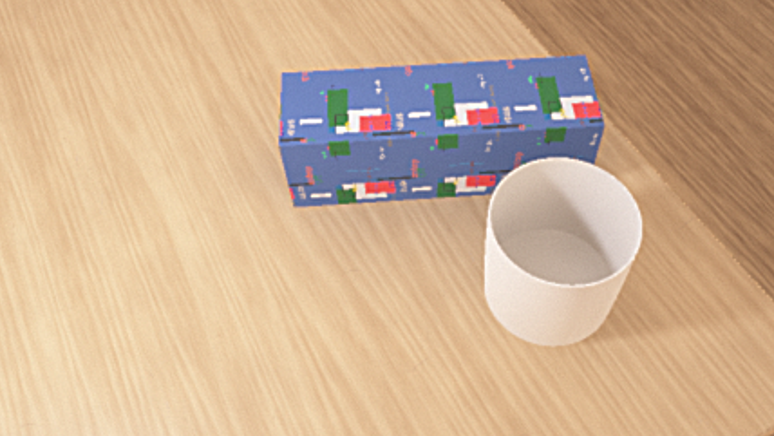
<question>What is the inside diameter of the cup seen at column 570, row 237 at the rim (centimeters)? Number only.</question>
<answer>9.5</answer>
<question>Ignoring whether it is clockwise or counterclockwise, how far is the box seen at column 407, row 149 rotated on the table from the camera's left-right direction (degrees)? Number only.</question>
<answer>3</answer>
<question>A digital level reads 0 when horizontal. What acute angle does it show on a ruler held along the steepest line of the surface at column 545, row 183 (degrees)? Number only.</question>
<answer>89</answer>
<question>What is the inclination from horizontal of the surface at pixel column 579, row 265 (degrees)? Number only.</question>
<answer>0</answer>
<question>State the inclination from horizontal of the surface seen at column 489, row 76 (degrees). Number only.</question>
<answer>0</answer>
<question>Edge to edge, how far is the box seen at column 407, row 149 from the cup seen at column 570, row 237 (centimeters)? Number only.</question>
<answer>3.5</answer>
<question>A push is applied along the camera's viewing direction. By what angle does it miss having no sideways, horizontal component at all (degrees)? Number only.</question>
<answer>33</answer>
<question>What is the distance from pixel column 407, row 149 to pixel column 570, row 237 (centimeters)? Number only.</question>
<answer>14.0</answer>
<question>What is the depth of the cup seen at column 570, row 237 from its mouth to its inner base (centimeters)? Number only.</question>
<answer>8.4</answer>
